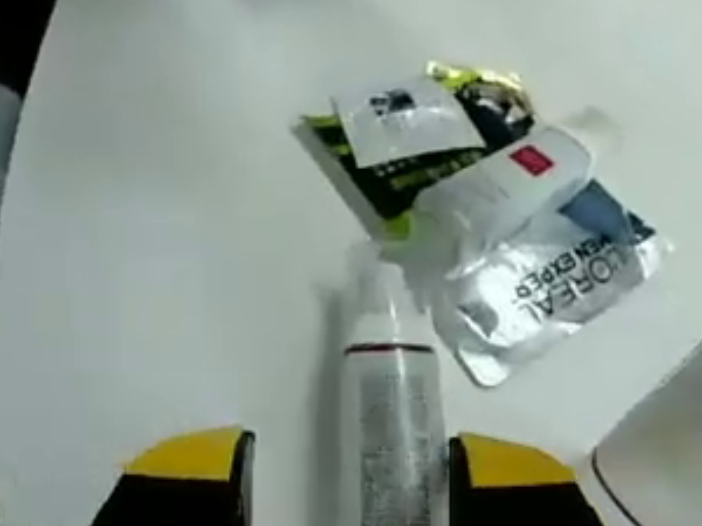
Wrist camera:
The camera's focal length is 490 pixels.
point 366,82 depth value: 274 millimetres
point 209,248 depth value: 195 millimetres
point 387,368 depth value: 135 millimetres
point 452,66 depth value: 288 millimetres
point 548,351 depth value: 173 millimetres
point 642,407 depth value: 102 millimetres
